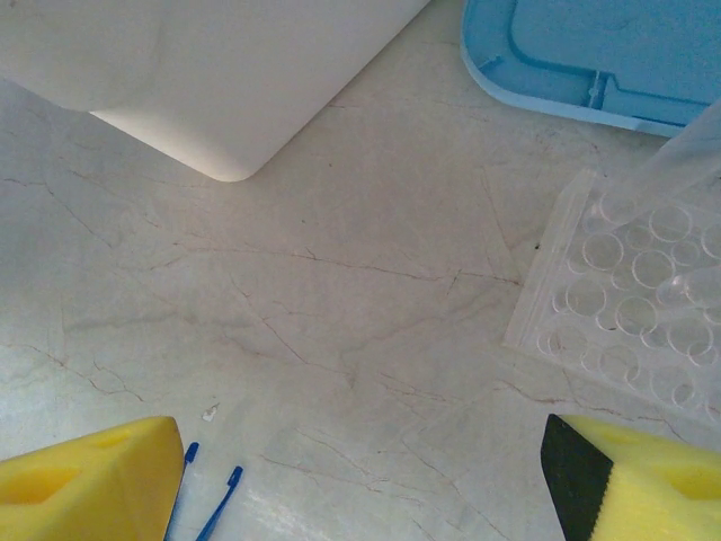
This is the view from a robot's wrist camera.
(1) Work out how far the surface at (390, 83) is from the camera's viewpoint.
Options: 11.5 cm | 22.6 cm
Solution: 22.6 cm
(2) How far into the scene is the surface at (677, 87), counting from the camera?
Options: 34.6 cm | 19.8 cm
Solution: 19.8 cm
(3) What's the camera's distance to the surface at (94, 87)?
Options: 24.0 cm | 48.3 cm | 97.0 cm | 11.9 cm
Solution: 11.9 cm
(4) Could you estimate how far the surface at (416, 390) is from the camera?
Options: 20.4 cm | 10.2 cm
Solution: 20.4 cm
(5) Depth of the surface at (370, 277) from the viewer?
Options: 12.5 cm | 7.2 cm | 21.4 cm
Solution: 21.4 cm
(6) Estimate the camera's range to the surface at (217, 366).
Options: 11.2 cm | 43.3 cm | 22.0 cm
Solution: 22.0 cm
